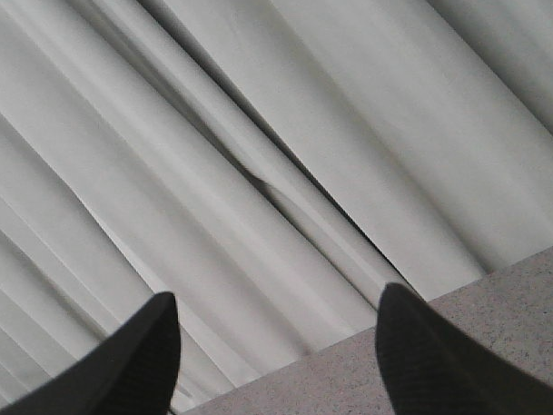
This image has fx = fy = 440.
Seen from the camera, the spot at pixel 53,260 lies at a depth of 36 in.
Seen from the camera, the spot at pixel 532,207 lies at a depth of 22 in.
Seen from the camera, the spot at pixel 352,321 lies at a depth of 28 in.
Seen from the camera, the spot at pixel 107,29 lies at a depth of 27 in.
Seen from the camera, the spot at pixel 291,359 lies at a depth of 32 in.
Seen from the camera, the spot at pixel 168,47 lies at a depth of 25 in.
